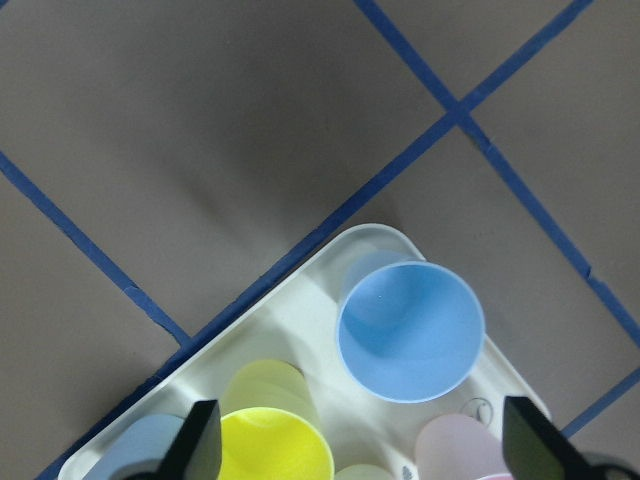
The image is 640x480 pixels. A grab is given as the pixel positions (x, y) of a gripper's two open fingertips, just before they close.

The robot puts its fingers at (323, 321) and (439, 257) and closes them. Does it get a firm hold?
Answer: Yes

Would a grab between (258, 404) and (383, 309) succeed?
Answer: No

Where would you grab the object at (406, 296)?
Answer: [[327, 332], [440, 256]]

